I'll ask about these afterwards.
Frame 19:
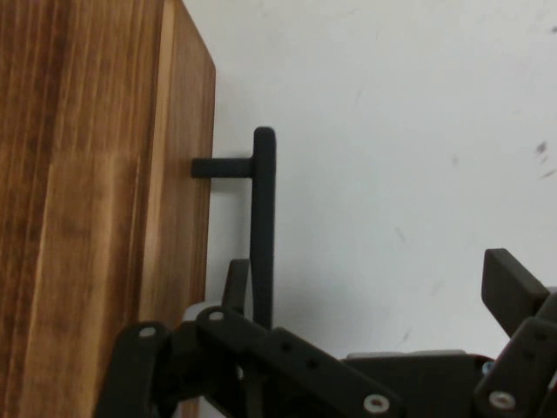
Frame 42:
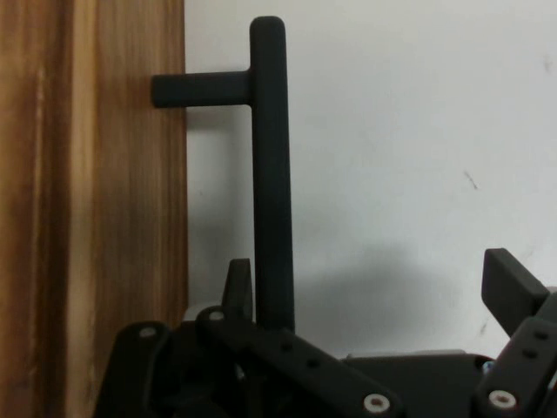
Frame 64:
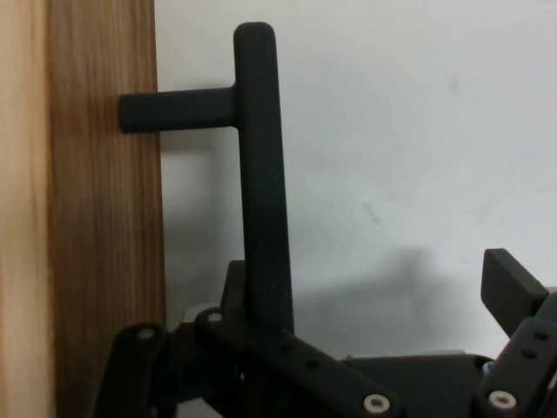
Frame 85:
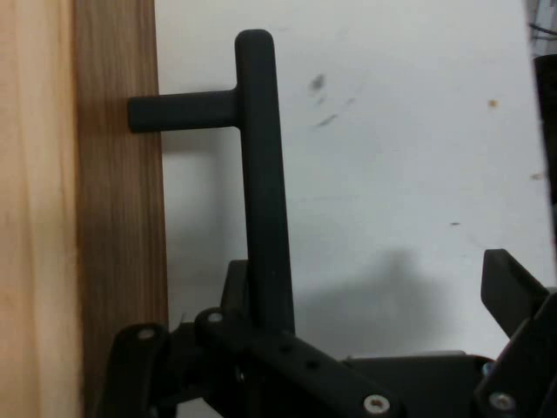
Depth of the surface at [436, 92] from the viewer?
The surface at [436, 92] has a depth from the camera of 25.7 centimetres.
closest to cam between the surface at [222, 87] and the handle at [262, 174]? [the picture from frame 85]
Weighing the surface at [222, 87] against the handle at [262, 174] for camera distance, the nearer is the handle at [262, 174].
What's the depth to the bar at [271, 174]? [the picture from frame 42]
The depth of the bar at [271, 174] is 20.1 centimetres.
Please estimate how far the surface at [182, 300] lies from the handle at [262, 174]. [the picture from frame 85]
From the surface at [182, 300] to the handle at [262, 174] it is 10.1 centimetres.
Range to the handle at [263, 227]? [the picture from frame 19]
Looking through the camera, the handle at [263, 227] is about 32.5 centimetres away.
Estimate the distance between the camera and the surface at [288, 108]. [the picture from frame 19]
The picture puts the surface at [288, 108] at a depth of 41.1 centimetres.
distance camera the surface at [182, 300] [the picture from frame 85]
The surface at [182, 300] sits 24.6 centimetres from the camera.
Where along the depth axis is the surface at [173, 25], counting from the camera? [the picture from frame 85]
The range from the camera to the surface at [173, 25] is 26.4 centimetres.
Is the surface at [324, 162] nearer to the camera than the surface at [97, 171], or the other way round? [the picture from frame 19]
Of the two, the surface at [97, 171] and the surface at [324, 162], the one nearest the camera is the surface at [97, 171].
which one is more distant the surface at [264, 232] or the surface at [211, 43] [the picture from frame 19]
Of the two, the surface at [264, 232] and the surface at [211, 43], the farther is the surface at [211, 43].
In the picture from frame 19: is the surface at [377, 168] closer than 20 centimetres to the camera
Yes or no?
No
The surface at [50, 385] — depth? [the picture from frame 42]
The estimated depth of the surface at [50, 385] from the camera is 13.8 centimetres.
